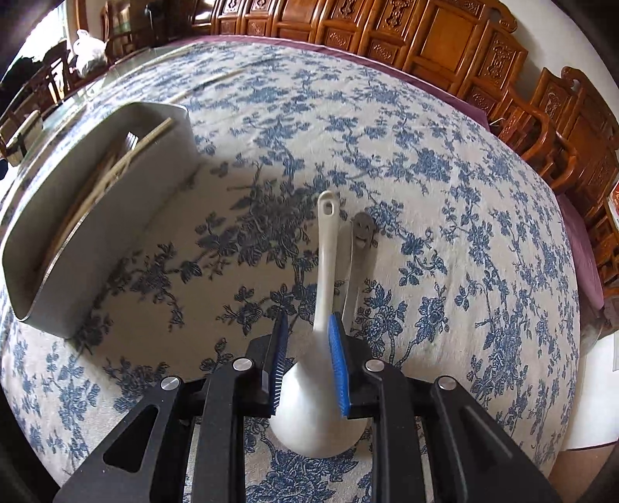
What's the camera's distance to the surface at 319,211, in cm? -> ~16.7 cm
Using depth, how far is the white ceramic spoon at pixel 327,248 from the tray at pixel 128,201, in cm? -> ~14.3 cm
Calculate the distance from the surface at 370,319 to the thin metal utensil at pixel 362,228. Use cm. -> ~6.9 cm
